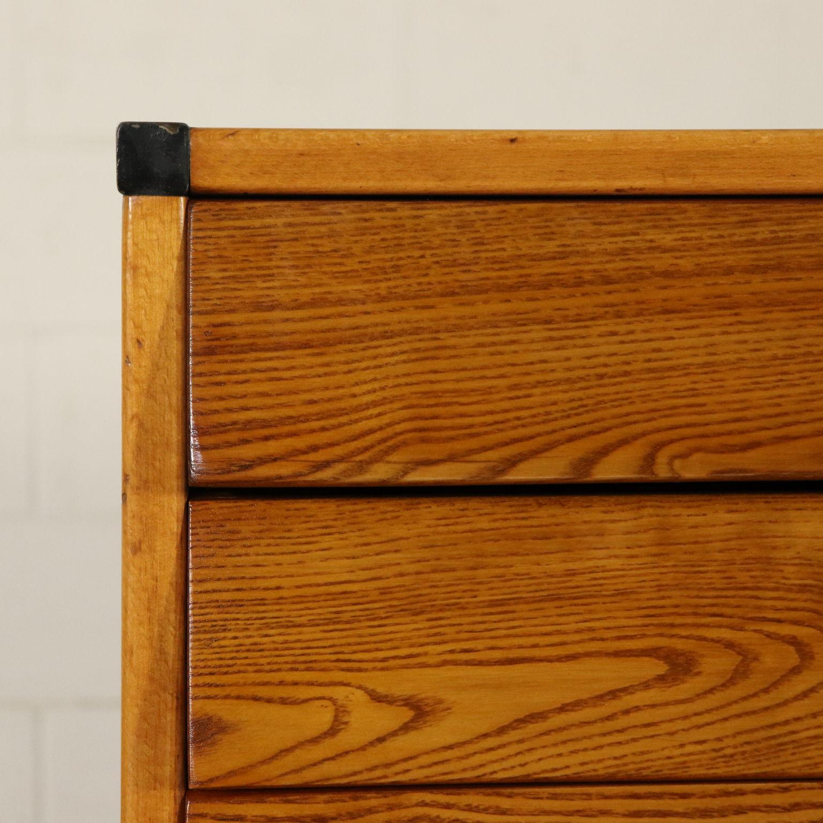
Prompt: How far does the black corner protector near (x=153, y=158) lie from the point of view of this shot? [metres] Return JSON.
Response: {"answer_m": 0.697}

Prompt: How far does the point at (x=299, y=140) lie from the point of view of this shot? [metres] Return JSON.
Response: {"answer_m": 0.694}

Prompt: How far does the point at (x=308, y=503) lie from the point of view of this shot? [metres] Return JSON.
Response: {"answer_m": 0.706}

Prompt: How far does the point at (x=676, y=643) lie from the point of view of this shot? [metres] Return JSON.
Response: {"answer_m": 0.710}

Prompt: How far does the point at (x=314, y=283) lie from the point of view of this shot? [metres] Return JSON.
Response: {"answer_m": 0.696}

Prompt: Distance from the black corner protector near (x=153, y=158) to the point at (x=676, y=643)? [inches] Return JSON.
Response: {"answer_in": 15.3}

